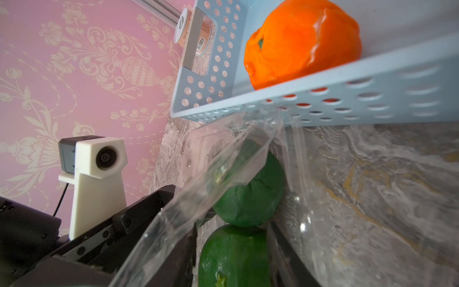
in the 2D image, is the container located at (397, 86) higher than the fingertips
yes
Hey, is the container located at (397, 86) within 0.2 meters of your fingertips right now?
yes
